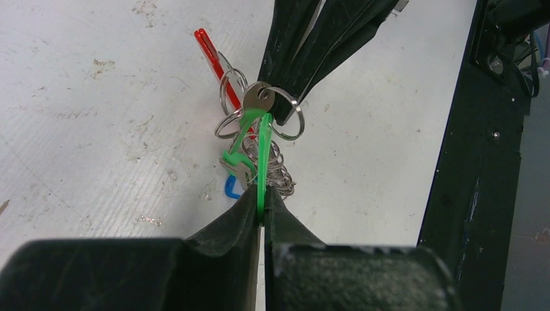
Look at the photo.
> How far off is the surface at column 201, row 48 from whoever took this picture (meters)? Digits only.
0.246
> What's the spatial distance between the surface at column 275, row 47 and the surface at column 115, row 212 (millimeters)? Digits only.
178
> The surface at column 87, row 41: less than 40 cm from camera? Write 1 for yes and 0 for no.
1
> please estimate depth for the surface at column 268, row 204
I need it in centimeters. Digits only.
11.3
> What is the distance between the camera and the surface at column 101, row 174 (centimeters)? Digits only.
21.4
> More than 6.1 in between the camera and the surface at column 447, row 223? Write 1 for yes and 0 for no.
1
